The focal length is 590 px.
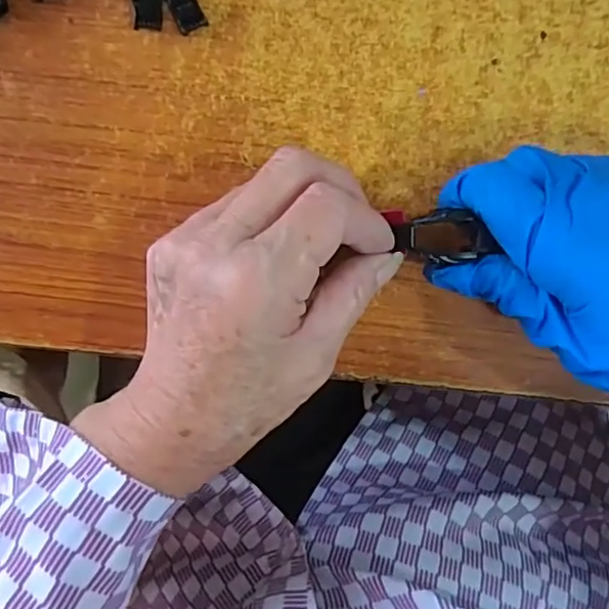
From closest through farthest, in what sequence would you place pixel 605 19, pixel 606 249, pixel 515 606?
pixel 606 249 → pixel 605 19 → pixel 515 606

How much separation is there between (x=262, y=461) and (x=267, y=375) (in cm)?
15.8

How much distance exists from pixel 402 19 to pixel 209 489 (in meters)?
0.270

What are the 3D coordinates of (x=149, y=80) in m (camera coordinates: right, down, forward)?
(-0.067, -0.098, 0.254)

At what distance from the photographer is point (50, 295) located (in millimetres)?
264

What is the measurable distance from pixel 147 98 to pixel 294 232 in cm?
10.9

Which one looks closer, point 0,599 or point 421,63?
point 0,599

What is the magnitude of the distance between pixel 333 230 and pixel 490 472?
0.223m

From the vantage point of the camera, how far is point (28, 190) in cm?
25.9

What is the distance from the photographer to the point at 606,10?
24.9 cm

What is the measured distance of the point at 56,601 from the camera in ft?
0.683

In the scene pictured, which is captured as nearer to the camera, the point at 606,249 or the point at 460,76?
the point at 606,249

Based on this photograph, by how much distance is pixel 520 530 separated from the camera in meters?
0.325

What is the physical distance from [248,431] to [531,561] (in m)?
0.185

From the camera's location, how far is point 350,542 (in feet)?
0.982

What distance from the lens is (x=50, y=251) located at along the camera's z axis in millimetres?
262

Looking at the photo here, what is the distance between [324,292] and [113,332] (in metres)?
0.104

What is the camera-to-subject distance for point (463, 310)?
0.262 m

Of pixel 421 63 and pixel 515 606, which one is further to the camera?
pixel 515 606

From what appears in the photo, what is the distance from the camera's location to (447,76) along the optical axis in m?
0.253

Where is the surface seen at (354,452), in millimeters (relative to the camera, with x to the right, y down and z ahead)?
(31, 92, 365)

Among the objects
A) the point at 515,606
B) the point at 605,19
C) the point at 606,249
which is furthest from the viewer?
the point at 515,606

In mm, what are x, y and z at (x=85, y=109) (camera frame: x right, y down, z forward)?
(-95, -85, 255)
